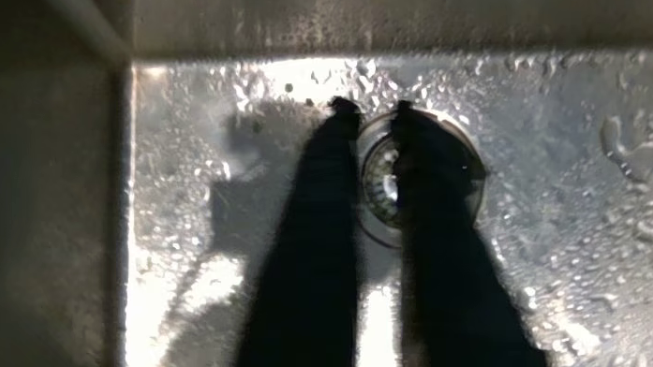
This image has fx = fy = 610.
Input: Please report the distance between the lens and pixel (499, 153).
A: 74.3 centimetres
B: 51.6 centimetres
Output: B
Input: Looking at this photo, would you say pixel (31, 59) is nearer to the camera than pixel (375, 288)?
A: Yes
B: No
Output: A
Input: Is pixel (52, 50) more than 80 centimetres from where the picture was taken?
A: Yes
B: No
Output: B
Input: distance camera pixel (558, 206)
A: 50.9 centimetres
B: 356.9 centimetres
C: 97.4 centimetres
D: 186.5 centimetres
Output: A
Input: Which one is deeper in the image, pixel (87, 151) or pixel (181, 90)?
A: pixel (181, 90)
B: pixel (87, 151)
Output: A
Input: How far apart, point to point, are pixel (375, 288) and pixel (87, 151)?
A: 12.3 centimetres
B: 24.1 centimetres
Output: B
